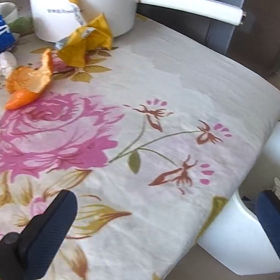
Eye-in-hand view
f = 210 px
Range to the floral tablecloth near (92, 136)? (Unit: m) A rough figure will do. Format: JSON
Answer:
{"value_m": 0.22}
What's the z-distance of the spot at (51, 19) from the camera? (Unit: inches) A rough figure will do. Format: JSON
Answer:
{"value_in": 12}
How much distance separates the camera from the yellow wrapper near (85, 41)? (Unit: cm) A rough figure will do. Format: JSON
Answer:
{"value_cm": 30}
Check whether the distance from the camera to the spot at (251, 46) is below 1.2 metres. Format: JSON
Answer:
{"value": true}
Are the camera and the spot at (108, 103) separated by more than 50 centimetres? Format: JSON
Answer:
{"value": false}
